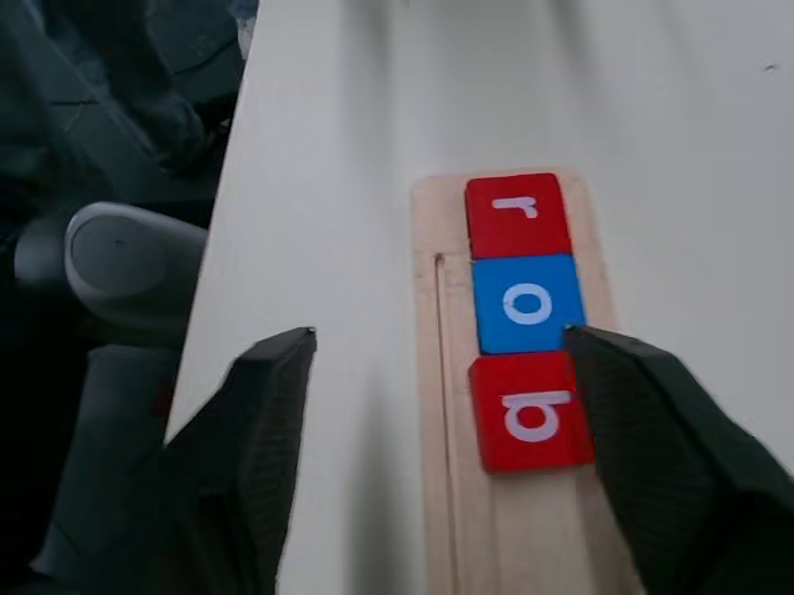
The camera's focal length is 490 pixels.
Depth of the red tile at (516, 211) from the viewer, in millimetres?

Looks like 157 mm.

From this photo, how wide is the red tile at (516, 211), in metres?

About 0.030 m.

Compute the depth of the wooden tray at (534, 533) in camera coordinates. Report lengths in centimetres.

The camera is 13.1 cm from the wooden tray at (534, 533).

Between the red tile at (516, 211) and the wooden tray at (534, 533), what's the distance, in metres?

I'd say 0.095 m.

